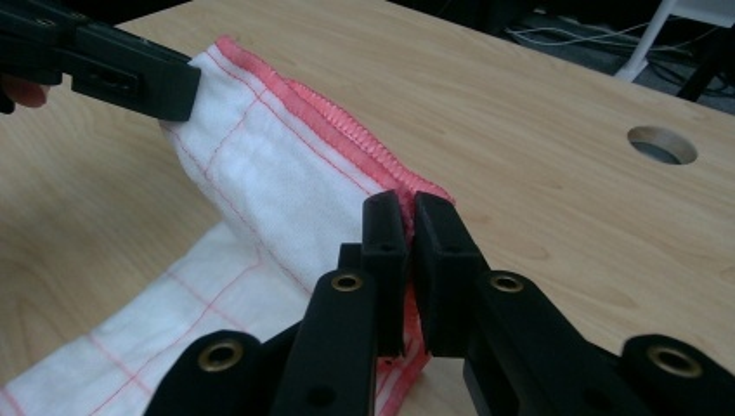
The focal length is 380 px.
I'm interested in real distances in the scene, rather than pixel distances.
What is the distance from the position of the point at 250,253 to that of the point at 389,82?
0.225 meters

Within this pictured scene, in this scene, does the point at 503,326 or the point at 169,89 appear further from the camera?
the point at 169,89

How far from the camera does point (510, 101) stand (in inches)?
13.47

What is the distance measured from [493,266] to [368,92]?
0.205m

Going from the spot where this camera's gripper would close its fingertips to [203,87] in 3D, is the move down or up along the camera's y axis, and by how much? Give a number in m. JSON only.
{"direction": "up", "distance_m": 0.055}

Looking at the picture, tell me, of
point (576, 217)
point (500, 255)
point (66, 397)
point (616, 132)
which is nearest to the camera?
point (66, 397)

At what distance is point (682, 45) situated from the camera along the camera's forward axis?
1738 mm

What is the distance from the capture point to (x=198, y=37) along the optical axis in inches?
17.06

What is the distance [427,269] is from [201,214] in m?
0.211

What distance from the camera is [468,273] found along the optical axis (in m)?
0.073

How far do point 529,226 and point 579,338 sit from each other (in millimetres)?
203

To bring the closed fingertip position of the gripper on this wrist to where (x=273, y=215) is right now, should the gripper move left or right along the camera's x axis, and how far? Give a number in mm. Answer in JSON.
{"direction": "left", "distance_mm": 41}

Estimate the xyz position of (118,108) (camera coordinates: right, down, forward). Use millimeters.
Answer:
(-221, -89, 333)

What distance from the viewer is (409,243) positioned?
0.318 feet

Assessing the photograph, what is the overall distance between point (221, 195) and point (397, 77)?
0.878ft

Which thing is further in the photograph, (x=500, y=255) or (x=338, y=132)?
(x=500, y=255)

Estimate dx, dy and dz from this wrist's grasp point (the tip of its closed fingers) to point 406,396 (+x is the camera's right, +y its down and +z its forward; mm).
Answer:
(10, 82, 64)

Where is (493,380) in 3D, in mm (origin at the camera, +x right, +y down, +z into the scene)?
(23, 31, 68)

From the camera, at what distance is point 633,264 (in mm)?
225

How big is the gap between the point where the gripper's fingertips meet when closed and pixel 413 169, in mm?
174

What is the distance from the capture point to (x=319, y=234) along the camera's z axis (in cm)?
11.2

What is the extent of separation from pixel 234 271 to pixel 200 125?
3.72 inches

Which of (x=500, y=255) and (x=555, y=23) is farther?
(x=555, y=23)

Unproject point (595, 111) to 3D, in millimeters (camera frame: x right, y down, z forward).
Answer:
(203, -85, 333)

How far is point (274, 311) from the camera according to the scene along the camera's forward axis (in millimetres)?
198

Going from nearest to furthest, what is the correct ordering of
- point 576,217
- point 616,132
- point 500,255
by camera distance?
1. point 500,255
2. point 576,217
3. point 616,132

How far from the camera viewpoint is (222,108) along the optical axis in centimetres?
14.8
